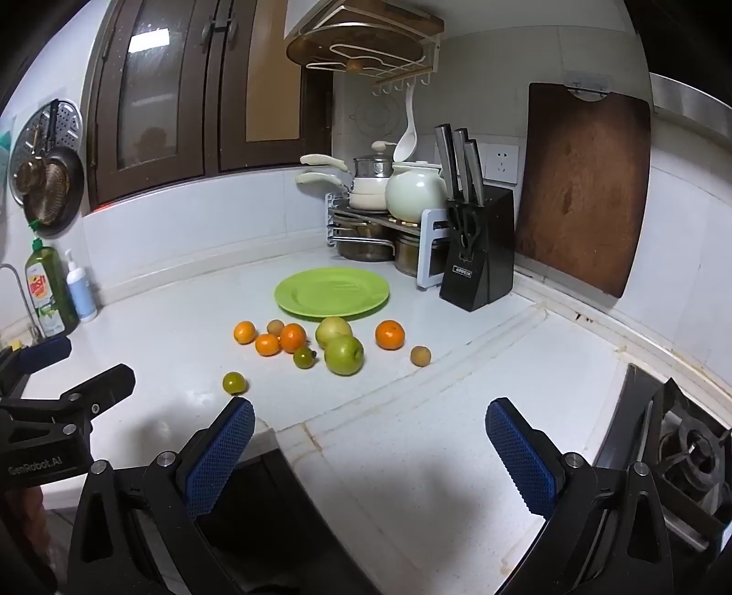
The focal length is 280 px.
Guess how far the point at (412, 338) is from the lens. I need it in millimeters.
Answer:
427 mm
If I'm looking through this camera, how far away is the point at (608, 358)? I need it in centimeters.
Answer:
37.2 cm
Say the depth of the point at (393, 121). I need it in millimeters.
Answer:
649 mm
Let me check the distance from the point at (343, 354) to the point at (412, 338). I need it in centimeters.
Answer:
13.6 cm
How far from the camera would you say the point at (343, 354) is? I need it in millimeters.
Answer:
332 mm
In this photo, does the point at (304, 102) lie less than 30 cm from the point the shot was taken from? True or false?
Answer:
false
